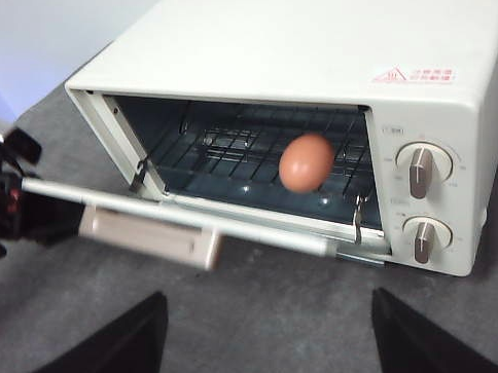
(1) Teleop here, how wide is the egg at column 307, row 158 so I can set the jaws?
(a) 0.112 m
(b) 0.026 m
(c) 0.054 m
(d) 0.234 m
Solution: (c)
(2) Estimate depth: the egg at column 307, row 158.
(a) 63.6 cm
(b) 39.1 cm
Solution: (b)
